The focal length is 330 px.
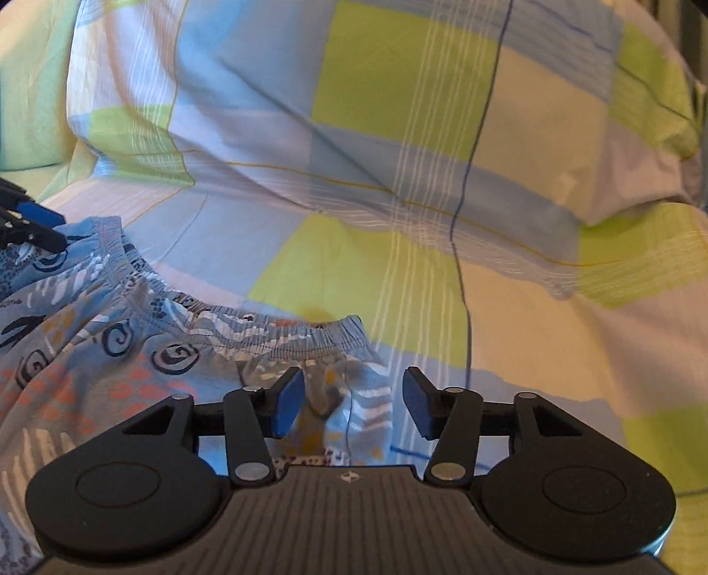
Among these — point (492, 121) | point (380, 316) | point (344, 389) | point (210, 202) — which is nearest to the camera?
point (344, 389)

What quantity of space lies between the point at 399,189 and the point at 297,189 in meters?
0.113

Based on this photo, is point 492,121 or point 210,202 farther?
point 210,202

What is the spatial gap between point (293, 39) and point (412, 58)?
0.400 ft

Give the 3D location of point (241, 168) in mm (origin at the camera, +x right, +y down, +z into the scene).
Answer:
(-124, -150, 337)

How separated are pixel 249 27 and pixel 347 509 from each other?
38.7cm

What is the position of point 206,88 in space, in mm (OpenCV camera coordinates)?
(-157, -231, 278)

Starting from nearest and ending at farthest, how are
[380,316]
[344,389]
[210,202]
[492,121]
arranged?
[344,389] < [380,316] < [492,121] < [210,202]

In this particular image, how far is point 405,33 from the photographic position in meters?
0.245

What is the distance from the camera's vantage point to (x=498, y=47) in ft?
0.779

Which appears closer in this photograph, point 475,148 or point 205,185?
point 475,148

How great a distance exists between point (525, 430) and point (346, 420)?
0.102 metres

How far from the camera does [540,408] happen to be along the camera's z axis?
0.268 ft

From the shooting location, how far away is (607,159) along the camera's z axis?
273 mm

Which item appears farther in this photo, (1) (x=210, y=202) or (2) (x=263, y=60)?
(1) (x=210, y=202)

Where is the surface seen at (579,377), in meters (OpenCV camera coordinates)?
(0.192, 0.064, 0.225)

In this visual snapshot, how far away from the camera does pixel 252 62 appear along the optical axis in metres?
0.265

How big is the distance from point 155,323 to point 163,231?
0.140 m

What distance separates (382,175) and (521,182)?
159mm

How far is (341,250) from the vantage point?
302 mm

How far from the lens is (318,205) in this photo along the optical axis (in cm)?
35.8

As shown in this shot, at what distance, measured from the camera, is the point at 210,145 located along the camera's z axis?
1.044 feet

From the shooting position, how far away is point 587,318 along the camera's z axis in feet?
0.909
